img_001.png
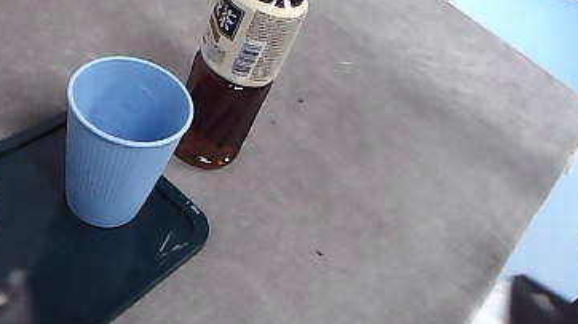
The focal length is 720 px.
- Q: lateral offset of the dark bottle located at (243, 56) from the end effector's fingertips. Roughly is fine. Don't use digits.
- left by two centimetres
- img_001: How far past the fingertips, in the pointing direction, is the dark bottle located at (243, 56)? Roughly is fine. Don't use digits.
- forty-three centimetres
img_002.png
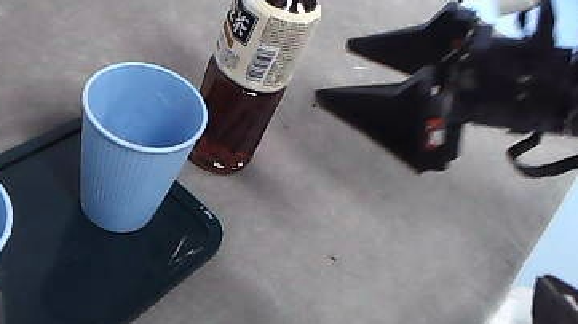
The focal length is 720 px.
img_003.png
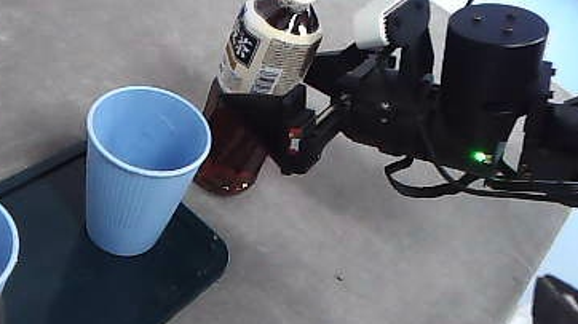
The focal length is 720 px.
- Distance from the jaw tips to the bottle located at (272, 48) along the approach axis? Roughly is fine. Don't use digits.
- forty-one centimetres
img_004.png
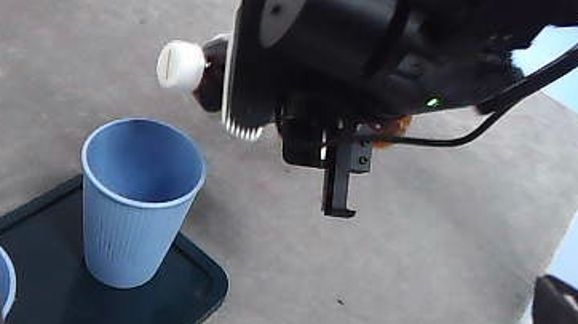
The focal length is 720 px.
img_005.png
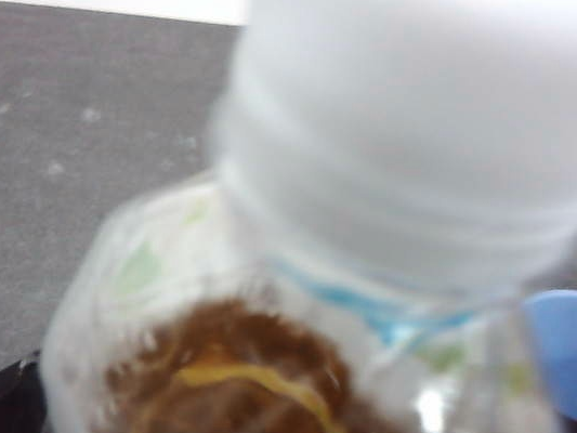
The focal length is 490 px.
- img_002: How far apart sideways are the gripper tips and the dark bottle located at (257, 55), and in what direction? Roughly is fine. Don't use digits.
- left by one centimetre
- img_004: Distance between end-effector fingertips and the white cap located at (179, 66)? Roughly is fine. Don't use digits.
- thirty-three centimetres
